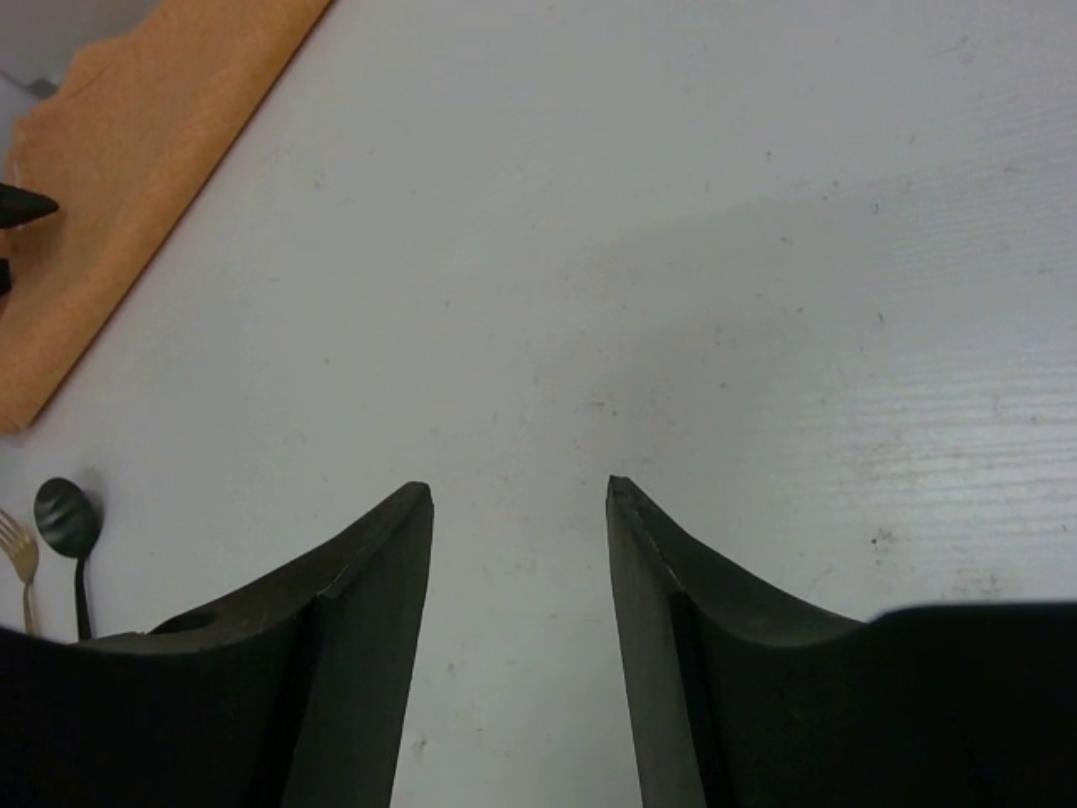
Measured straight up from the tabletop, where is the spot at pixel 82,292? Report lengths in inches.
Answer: Approx. 1.0 inches
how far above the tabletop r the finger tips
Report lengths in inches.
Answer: Approx. 4.7 inches
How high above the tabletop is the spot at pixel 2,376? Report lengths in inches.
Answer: Approx. 1.3 inches
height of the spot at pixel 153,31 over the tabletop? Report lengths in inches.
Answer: Approx. 0.9 inches
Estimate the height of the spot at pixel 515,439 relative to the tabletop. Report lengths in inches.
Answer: Approx. 0.0 inches
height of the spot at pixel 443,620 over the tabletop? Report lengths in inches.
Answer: Approx. 0.0 inches
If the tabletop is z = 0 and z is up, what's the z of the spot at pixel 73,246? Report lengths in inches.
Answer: Approx. 0.9 inches
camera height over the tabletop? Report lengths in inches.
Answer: Approx. 9.7 inches
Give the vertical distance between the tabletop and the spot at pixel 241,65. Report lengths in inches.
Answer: Approx. 0.6 inches
